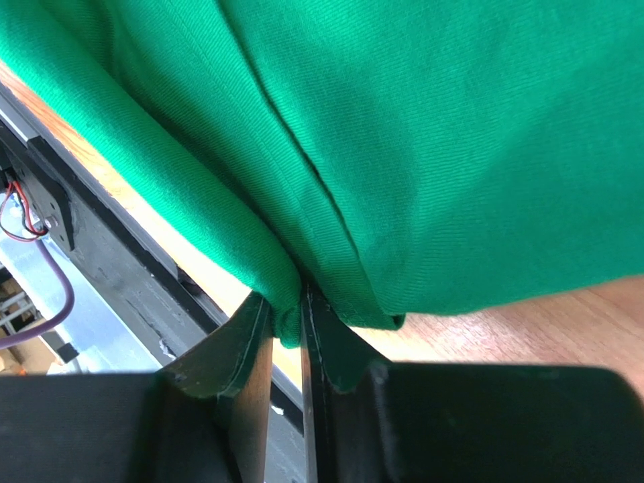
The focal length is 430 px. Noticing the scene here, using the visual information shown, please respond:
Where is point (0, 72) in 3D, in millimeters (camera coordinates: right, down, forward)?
(-207, -109, 258)

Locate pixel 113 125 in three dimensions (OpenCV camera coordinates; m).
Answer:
(-0.061, -0.034, 0.120)

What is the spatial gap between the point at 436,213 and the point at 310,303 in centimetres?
4.1

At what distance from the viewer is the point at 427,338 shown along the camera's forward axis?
5.31 inches

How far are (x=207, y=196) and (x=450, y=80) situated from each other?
0.236 feet

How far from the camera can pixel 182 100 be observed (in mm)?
127

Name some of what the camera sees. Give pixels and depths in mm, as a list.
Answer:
- black rail [114, 251]: 289 mm
- green t-shirt [467, 131]: 87 mm

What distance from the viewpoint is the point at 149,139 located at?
12.3 centimetres

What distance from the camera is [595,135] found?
73 mm

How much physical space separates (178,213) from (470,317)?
87mm

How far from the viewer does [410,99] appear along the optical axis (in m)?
0.092

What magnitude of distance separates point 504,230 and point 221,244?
0.074m

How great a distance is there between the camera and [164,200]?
0.407 ft

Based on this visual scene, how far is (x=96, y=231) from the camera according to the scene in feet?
0.956

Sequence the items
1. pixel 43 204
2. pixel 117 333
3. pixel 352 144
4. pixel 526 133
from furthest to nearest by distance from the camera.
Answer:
pixel 117 333
pixel 43 204
pixel 352 144
pixel 526 133

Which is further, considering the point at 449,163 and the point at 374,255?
the point at 374,255

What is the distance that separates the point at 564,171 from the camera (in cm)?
7.8

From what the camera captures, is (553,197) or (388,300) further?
(388,300)
